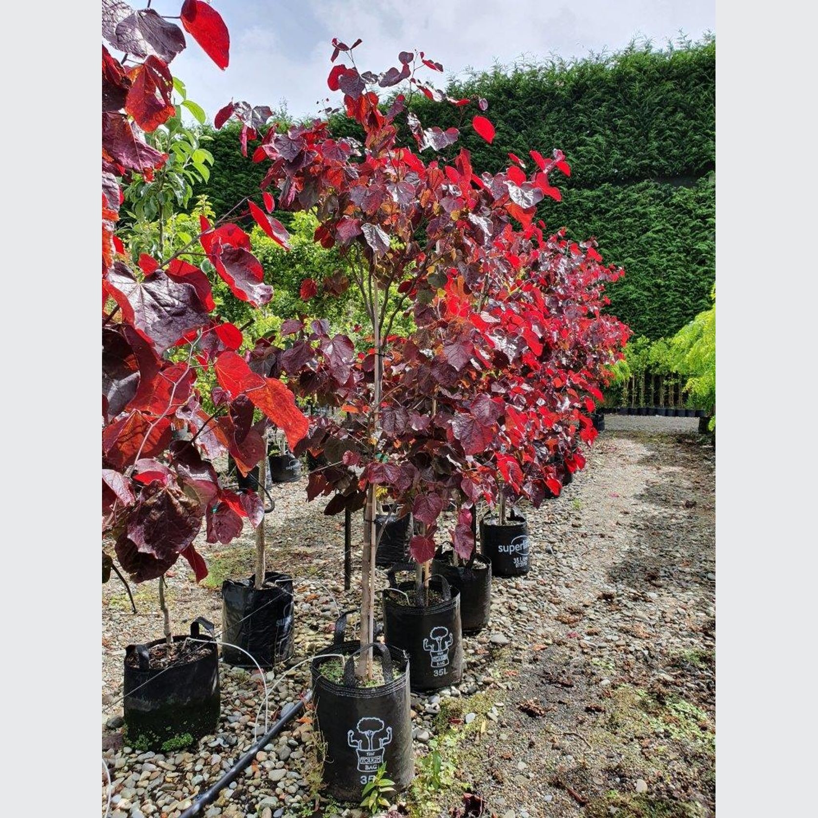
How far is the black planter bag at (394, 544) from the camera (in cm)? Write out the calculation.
Edges: (388, 513), (388, 568)
Physical size ≈ 37.3 cm
Size in pixels = 568 − 513 = 55 px
Focal length ≈ 600 px
Distance from the camera = focal length × physical size / size in pixels = 600 × 37.3 / 55 = 406.9 cm
